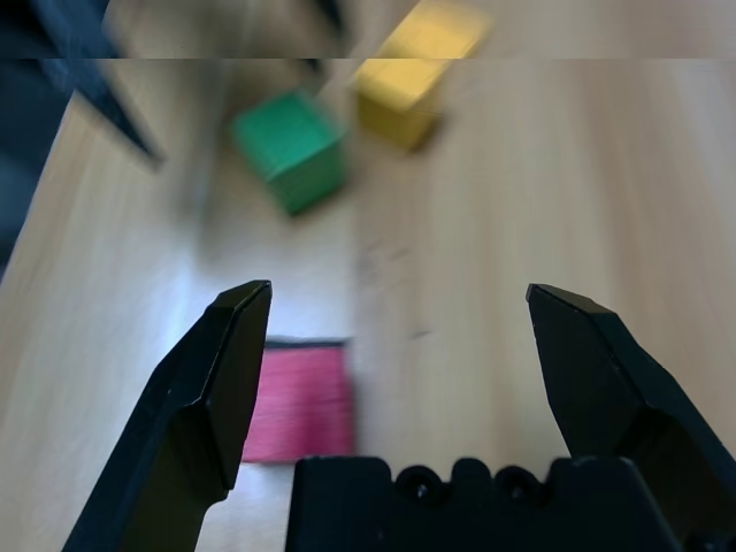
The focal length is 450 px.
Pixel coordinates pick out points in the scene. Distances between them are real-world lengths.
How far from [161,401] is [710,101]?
1.073 feet

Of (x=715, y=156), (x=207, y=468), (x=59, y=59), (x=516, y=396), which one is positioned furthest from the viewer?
(x=715, y=156)

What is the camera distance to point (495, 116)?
0.849ft

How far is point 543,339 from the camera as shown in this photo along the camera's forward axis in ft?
0.397

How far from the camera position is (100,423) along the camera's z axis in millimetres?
193

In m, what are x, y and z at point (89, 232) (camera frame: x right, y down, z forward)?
(-0.138, -0.022, 0.227)

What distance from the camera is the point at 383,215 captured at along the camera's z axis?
0.766 feet

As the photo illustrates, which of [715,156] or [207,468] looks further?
[715,156]

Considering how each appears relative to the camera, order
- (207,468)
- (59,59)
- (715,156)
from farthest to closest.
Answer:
(715,156)
(59,59)
(207,468)

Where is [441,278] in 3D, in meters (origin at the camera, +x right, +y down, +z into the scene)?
(0.038, 0.001, 0.220)

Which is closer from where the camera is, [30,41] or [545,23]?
[30,41]

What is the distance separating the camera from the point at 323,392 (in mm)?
169

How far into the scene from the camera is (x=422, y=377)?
0.201m

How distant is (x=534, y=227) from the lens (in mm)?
231

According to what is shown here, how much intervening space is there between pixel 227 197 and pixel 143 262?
5.3 centimetres

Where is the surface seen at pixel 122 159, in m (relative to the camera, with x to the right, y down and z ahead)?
(-0.130, -0.064, 0.245)

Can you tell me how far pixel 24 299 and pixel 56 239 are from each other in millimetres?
33

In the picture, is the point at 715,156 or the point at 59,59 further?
the point at 715,156

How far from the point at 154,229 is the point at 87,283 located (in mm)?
40

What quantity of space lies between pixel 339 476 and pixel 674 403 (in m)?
0.061

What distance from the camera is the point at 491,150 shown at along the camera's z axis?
0.250 meters

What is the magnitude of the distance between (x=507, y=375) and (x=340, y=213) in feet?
0.369

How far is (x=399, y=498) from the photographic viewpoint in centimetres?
5.8
